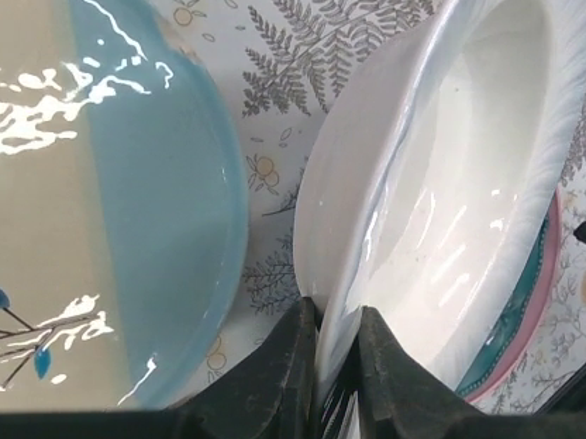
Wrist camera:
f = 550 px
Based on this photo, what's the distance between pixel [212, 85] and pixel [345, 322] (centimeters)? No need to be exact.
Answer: 16
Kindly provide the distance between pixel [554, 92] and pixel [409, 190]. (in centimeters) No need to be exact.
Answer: 7
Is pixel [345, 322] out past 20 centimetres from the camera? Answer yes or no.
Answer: No
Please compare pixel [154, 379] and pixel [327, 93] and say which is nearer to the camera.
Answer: pixel [154, 379]
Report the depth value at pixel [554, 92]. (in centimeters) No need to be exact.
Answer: 20
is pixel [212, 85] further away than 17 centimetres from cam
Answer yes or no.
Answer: Yes
